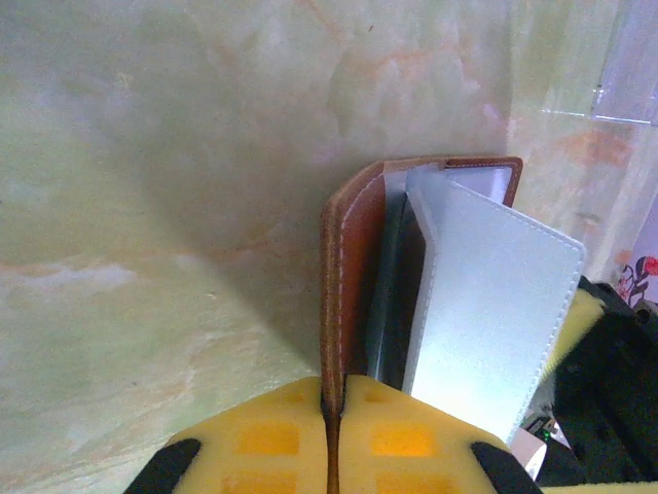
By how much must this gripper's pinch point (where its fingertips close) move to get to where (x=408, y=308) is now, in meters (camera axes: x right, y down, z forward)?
(0.021, -0.012, 0.019)

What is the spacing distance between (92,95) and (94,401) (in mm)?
62

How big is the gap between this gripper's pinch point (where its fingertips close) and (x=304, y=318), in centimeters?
3.2

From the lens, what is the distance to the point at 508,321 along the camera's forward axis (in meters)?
0.12

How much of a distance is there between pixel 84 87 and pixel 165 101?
13 millimetres

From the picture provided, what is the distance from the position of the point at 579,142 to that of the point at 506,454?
252 mm

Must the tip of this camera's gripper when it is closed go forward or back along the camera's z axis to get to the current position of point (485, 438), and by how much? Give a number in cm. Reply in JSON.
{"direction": "back", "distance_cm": 3.1}

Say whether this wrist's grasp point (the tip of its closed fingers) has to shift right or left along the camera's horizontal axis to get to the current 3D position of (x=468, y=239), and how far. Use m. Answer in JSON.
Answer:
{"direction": "right", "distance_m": 0.040}

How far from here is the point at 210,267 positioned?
0.310 ft

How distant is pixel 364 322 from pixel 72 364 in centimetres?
7.0

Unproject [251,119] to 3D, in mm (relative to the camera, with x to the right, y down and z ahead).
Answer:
(-17, -28, 89)

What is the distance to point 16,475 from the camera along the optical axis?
0.262ft

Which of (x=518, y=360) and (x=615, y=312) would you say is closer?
(x=518, y=360)

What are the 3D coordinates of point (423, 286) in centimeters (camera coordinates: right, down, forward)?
(2.5, 1.1, 10.7)

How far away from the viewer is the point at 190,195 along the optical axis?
0.280ft

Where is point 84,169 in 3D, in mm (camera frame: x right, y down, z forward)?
(-43, -13, 70)

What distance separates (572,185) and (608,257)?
256 millimetres

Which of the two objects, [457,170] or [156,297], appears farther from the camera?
[457,170]

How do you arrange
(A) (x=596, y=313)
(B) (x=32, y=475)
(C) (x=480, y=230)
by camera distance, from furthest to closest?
1. (A) (x=596, y=313)
2. (C) (x=480, y=230)
3. (B) (x=32, y=475)

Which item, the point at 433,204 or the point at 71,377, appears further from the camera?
the point at 433,204

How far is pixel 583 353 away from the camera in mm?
162

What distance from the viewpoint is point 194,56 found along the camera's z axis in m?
0.08

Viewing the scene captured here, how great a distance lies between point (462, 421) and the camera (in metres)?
0.07

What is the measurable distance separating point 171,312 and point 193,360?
0.054 feet

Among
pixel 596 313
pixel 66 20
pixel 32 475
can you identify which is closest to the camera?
pixel 66 20

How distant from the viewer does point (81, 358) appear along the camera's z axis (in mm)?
81

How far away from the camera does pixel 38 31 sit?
0.195ft
